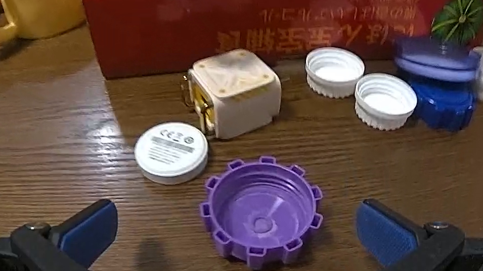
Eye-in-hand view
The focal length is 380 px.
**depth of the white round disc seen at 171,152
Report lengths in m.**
0.204 metres.

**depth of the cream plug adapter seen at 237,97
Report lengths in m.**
0.207 metres.

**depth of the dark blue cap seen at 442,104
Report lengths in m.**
0.220 metres.

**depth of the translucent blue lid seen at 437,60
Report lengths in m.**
0.233 metres.

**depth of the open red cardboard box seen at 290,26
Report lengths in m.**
0.258 metres.

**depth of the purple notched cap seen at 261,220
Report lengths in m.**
0.164 metres.

